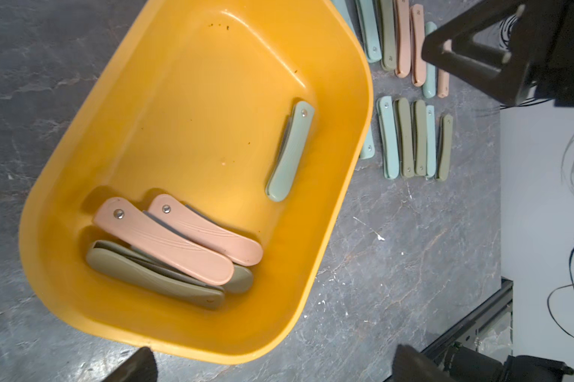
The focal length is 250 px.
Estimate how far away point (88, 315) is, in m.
0.12
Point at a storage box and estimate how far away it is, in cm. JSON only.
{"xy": [207, 104], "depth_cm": 20.4}
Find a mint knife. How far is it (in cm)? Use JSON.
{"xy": [289, 151], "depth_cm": 23.8}
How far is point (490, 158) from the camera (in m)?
0.50
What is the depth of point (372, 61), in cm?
29.9
